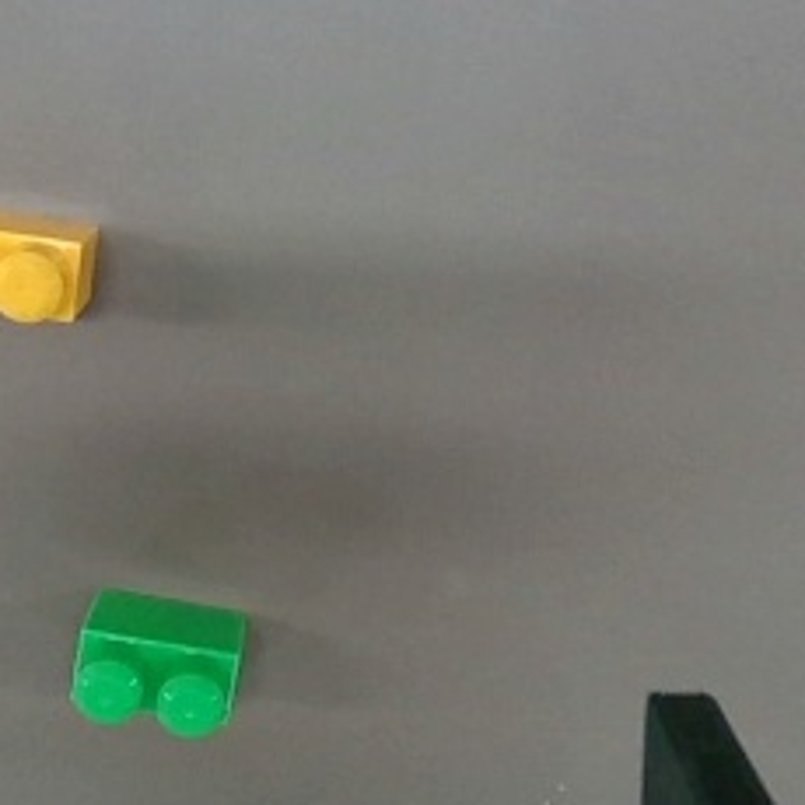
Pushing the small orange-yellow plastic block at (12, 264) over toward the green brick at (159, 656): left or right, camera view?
right

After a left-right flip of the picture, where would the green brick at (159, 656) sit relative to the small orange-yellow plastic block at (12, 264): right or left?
left

